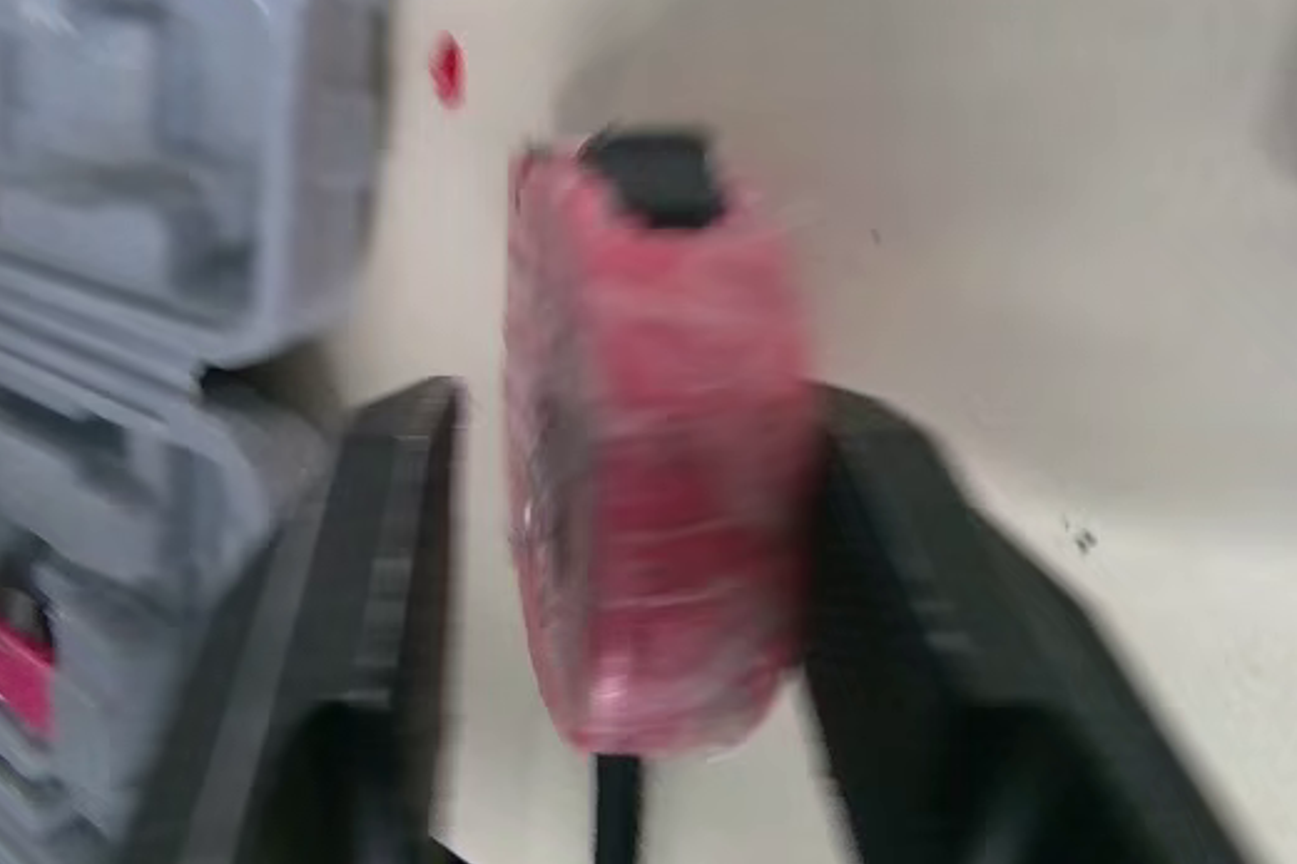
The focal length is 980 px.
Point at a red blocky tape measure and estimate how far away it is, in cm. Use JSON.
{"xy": [658, 451], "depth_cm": 7.4}
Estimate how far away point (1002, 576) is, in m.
0.066
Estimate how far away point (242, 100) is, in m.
0.148
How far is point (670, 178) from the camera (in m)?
0.087
